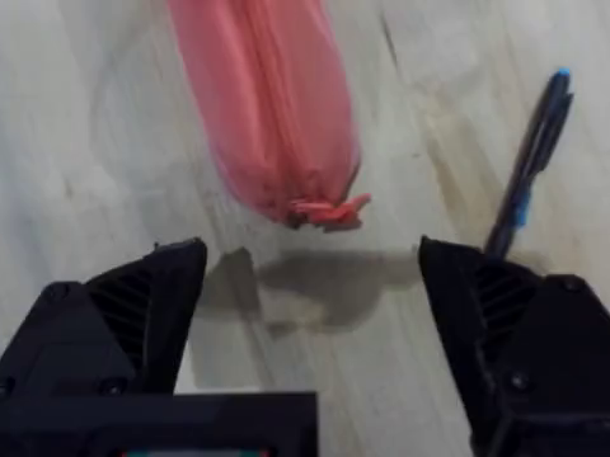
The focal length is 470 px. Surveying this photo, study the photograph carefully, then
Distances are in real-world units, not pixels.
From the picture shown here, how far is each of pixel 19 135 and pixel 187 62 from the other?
129 mm

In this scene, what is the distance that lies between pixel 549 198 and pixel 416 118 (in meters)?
0.091

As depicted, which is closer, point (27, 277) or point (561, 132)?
point (561, 132)

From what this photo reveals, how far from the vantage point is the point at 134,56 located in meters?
0.280

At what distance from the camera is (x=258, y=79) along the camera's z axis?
0.195 metres

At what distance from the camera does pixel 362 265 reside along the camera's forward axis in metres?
0.275

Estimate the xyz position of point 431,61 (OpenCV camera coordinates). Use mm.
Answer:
(74, -98, 271)

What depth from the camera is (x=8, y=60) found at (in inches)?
11.19

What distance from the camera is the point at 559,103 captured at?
0.854ft

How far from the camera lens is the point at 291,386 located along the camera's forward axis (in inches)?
10.95

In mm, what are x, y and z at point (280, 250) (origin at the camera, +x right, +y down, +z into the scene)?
(-15, 13, 277)

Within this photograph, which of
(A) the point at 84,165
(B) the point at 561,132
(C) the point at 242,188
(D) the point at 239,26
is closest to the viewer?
(D) the point at 239,26

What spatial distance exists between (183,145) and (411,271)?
15.5 cm

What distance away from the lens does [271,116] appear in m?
0.197

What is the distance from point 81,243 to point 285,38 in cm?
17.7

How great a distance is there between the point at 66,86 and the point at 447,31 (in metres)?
0.231

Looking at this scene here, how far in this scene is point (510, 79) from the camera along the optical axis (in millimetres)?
269

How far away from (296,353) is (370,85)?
0.165 meters

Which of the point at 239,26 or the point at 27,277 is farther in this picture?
the point at 27,277

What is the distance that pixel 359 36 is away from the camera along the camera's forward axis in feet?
0.895

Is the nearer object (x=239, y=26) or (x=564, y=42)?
(x=239, y=26)

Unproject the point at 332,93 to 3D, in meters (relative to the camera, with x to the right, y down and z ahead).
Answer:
(0.013, -0.067, 0.229)

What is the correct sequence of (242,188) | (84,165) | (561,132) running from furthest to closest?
(84,165) → (561,132) → (242,188)
